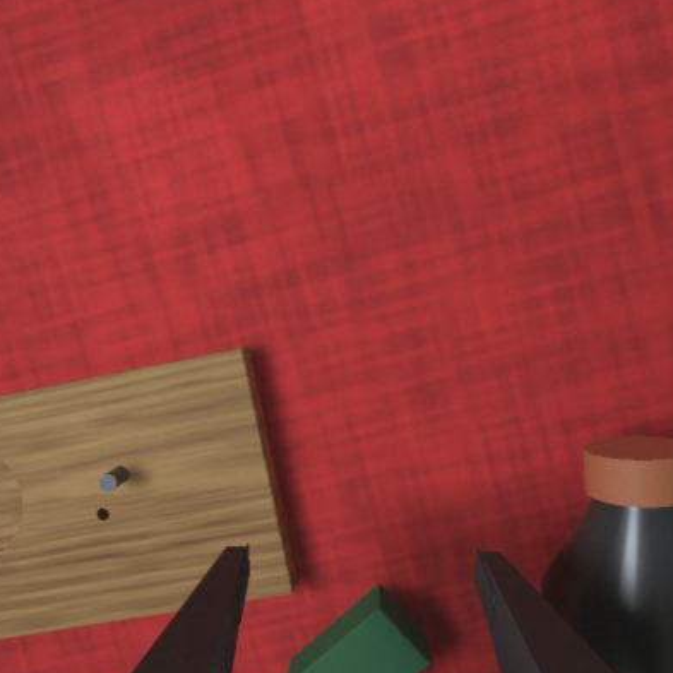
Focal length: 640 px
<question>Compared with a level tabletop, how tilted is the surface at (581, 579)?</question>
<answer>68 deg</answer>
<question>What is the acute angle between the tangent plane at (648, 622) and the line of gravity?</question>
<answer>53 deg</answer>
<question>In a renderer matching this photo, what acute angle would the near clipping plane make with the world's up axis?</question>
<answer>85 deg</answer>
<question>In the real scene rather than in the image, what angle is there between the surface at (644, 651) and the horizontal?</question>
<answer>23 deg</answer>
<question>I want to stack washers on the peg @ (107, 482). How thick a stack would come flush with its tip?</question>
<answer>1.1 centimetres</answer>
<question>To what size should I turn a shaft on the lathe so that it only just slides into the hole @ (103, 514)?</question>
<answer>0.4 centimetres</answer>
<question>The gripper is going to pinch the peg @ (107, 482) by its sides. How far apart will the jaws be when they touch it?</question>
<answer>0.6 centimetres</answer>
